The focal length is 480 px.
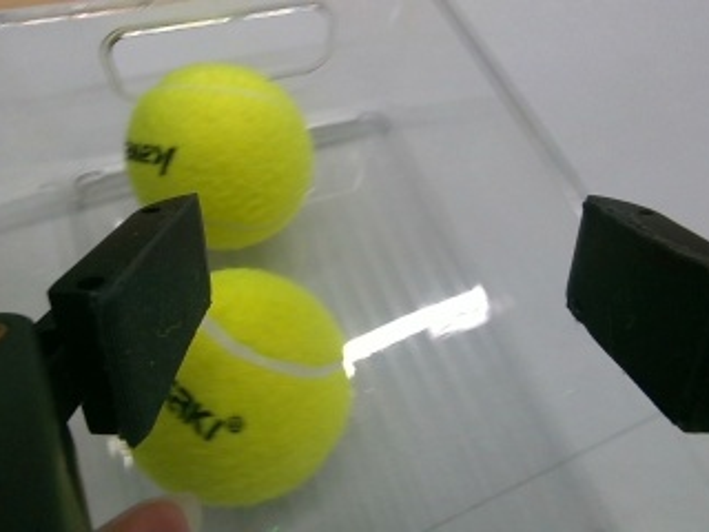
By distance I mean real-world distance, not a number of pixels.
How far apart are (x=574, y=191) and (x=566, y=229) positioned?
27 millimetres

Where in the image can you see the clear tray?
[579, 444]

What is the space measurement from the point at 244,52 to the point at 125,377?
0.232m

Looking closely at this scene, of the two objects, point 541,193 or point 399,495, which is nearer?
point 399,495

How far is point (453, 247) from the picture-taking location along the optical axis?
8.72 inches

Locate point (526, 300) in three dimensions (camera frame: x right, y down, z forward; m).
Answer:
(0.077, 0.015, 0.214)

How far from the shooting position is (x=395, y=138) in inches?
9.77

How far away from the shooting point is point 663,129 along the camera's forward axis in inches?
11.19

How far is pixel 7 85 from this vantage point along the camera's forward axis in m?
0.228

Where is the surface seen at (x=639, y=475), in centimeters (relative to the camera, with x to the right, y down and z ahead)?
(11.1, 8.1, 18.4)

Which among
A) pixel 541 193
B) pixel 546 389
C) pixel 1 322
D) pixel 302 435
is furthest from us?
pixel 541 193

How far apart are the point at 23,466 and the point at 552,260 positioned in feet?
0.721

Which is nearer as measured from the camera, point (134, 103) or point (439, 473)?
point (439, 473)

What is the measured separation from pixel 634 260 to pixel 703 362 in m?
0.020

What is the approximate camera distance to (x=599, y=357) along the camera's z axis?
0.206 meters

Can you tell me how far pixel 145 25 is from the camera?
26.1cm

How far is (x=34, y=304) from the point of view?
181 millimetres

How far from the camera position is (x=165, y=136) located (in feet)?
0.498
